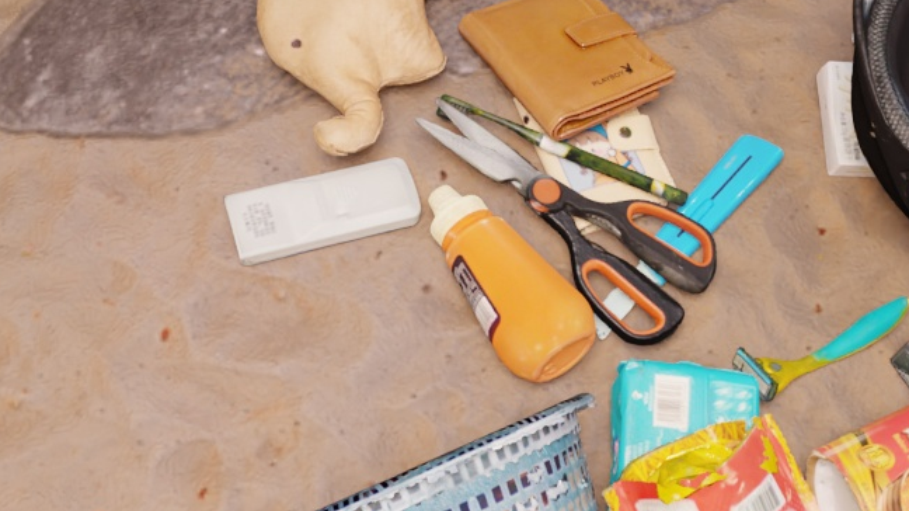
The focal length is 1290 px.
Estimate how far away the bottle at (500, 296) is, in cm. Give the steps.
Opposite edges: (427, 200), (584, 356)
Real size across the view ≈ 14.5 cm
Size in the image = √((584 - 427)² + (356 - 200)²) = 221 px
Depth = focal length · real size / size in the image = 1290 · 14.5 / 221 = 84.6 cm
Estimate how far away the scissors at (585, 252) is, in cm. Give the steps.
Opposite edges: (418, 123), (705, 290)
Real size across the view ≈ 22.5 cm
Size in the image = √((705 - 418)² + (290 - 123)²) = 332 px
Depth = focal length · real size / size in the image = 1290 · 22.5 / 332 = 87.4 cm
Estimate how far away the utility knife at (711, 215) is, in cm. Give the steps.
Opposite edges: (769, 141), (597, 331)
Real size across the view ≈ 17.9 cm
Size in the image = √((769 - 597)² + (331 - 141)²) = 256 px
Depth = focal length · real size / size in the image = 1290 · 17.9 / 256 = 90.2 cm
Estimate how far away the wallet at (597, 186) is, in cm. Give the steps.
Opposite edges: (512, 100), (672, 176)
Real size across the view ≈ 12.6 cm
Size in the image = √((672 - 512)² + (176 - 100)²) = 177 px
Depth = focal length · real size / size in the image = 1290 · 12.6 / 177 = 91.8 cm
